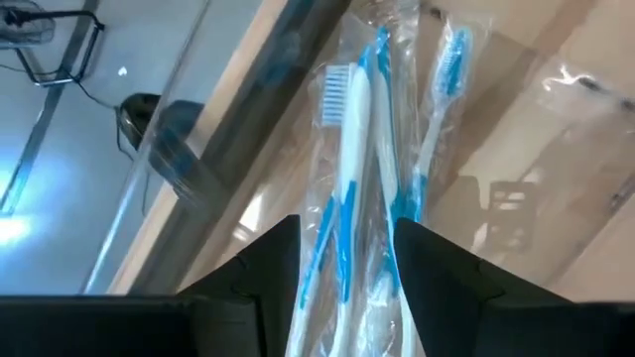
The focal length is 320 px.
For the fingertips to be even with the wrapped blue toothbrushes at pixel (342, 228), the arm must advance 4.2 centimetres.
